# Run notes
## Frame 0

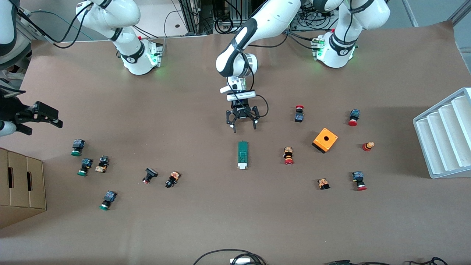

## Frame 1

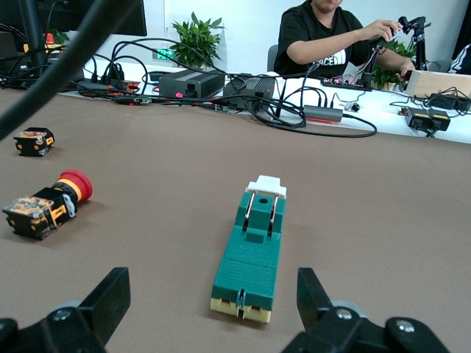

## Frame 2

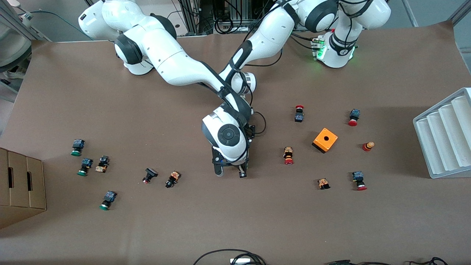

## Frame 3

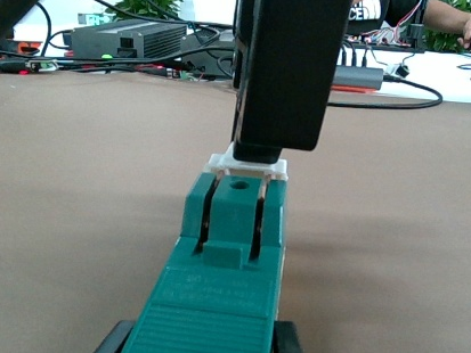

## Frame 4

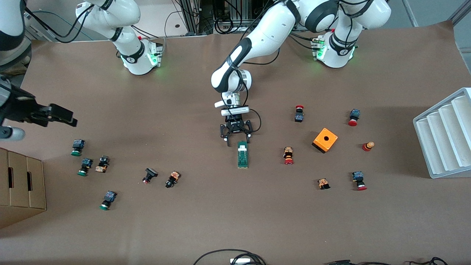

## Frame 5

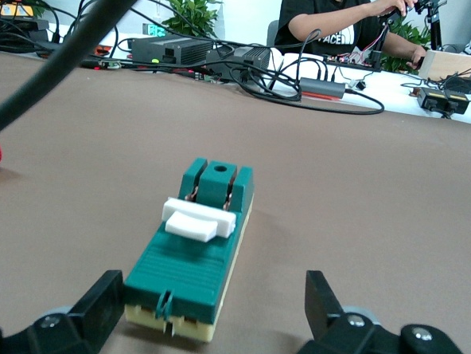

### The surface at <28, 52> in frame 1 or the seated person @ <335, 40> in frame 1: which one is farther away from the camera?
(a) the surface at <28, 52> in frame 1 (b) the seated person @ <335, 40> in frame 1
b

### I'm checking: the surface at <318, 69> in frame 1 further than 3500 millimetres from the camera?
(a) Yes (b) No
b

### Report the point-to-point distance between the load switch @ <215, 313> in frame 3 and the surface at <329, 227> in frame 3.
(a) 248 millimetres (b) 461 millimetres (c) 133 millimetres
c

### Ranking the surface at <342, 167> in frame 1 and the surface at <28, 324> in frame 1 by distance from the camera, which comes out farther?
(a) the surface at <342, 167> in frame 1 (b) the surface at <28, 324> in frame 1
a

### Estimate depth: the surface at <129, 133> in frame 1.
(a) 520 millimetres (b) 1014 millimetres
a

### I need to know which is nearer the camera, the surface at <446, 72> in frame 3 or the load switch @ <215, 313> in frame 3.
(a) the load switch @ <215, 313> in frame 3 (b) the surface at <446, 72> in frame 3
a

